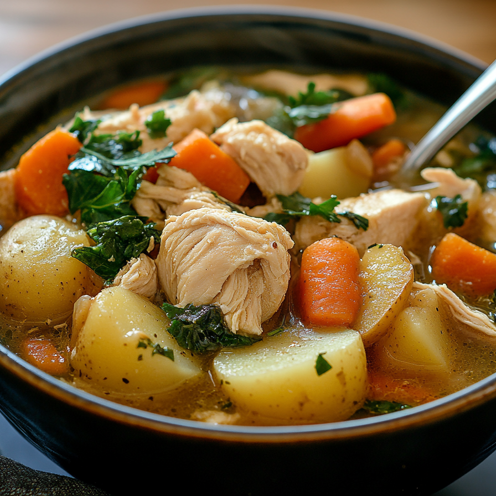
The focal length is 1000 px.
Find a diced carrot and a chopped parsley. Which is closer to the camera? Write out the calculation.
Diced carrot: pixel (347, 123), depth ≈ 32.9 cm
Chopped parsley: pixel (313, 209), depth ≈ 28.9 cm
Depths: 28.9 < 32.9
Answer: chopped parsley
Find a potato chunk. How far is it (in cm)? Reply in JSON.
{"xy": [295, 376], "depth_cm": 24.5}
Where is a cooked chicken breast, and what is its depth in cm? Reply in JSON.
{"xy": [225, 264], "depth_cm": 26.0}
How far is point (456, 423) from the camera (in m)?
0.226
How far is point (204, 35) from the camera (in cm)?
36.0
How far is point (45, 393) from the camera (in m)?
0.224
